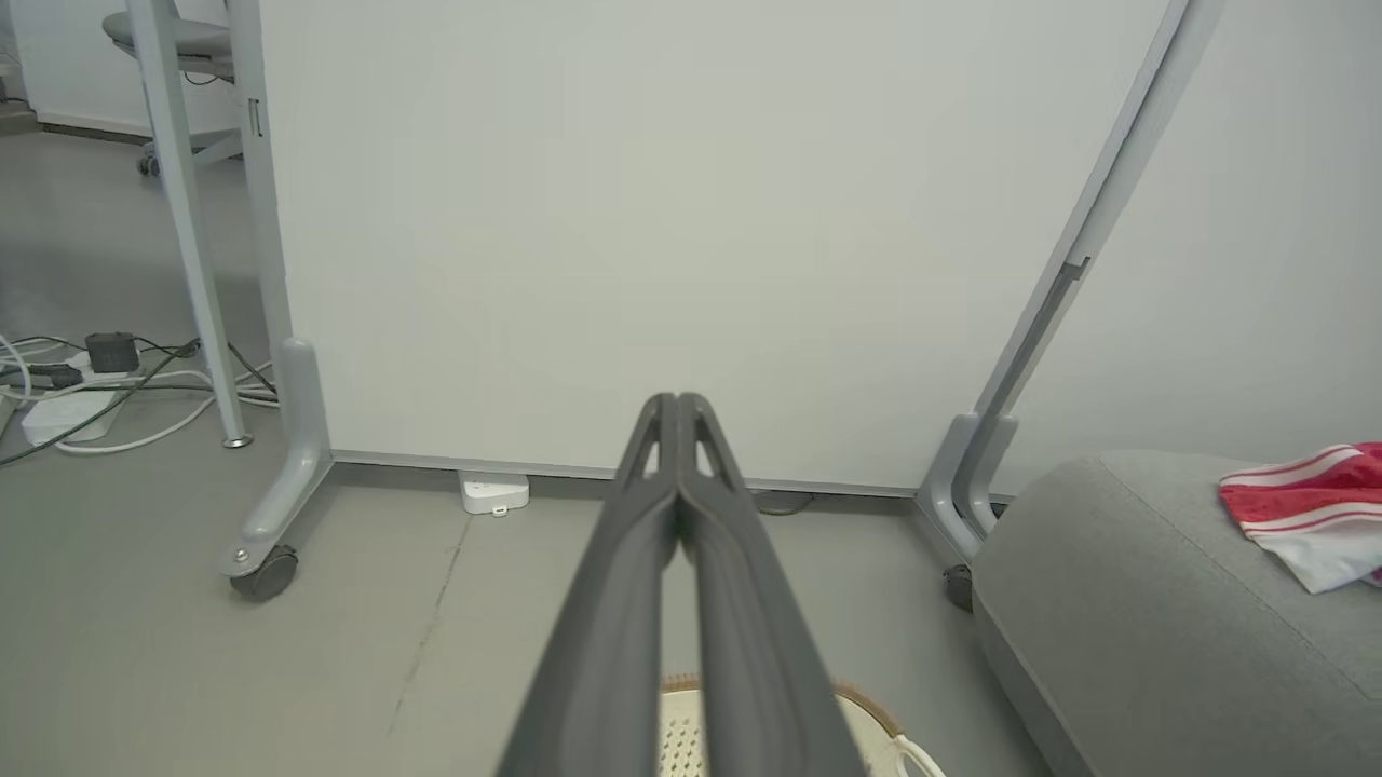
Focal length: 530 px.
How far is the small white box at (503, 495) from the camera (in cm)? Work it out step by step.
True size ~ 9.3 cm
Edges: (462, 492), (528, 497)
Size in pixels = sqrt((528 - 462)**2 + (497 - 492)**2) = 66 px
Depth = focal length * true size / size in pixels = 530 * 9.3 / 66 = 74.7 cm
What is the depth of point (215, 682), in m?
0.507
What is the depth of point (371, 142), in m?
0.552
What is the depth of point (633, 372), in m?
0.721
